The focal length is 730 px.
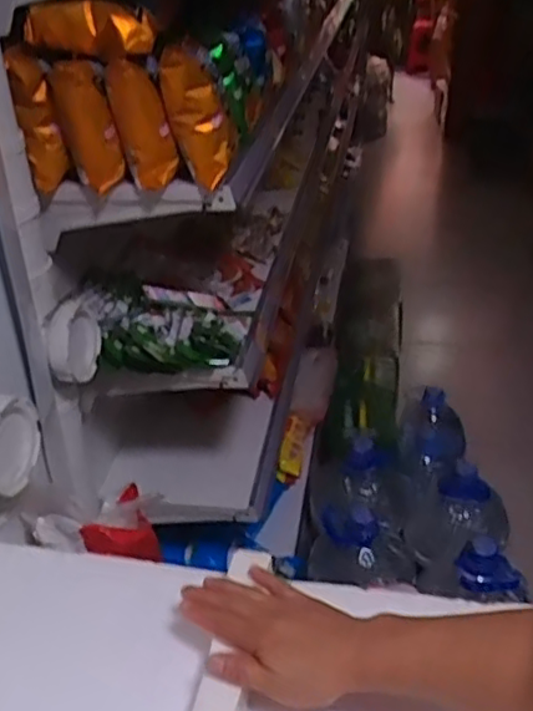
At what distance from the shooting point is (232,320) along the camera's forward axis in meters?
1.305

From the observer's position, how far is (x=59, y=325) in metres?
1.046

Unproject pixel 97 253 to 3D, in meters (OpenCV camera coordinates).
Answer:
(-0.344, -0.208, 1.486)

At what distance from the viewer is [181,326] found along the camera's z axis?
1247 millimetres

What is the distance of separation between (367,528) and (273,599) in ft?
2.927

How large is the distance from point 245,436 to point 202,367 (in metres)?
0.492

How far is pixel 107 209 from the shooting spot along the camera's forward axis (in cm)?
108.6

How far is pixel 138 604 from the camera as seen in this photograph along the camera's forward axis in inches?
27.00

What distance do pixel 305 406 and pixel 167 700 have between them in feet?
5.023

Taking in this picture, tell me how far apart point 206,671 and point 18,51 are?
0.810 meters

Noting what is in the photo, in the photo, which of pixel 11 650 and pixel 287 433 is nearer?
pixel 11 650

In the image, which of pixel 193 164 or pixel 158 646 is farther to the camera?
pixel 193 164

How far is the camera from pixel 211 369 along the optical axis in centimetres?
121.5

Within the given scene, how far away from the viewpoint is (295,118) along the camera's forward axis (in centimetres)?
223.8

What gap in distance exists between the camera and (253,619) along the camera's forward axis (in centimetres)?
59.0

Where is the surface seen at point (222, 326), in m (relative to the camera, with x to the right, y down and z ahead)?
(-0.077, -0.049, 1.267)

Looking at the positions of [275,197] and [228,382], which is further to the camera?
[275,197]

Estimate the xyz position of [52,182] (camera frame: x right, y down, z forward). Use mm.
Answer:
(-313, -253, 1069)

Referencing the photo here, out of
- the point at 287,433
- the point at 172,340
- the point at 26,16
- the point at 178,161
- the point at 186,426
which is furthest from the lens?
the point at 287,433

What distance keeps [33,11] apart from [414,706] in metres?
0.914

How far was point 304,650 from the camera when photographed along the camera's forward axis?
0.551 metres

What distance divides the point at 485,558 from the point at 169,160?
92.7cm

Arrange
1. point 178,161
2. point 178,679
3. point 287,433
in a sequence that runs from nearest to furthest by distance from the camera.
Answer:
point 178,679 < point 178,161 < point 287,433
